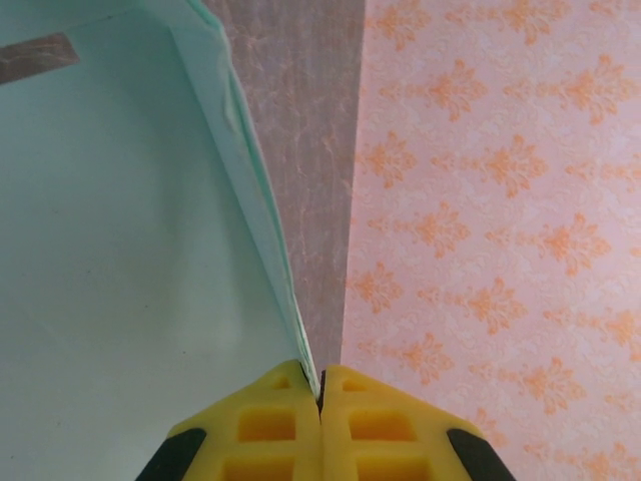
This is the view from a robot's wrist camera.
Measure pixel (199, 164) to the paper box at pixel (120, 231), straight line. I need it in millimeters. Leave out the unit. 57
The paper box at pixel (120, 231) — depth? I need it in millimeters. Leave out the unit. 158
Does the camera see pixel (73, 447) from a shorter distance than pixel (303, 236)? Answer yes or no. yes
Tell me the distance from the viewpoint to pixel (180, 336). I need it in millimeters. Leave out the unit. 199
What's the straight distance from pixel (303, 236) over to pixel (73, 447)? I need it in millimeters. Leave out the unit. 209
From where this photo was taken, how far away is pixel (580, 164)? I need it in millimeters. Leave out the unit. 363
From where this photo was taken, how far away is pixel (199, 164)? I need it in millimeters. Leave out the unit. 198
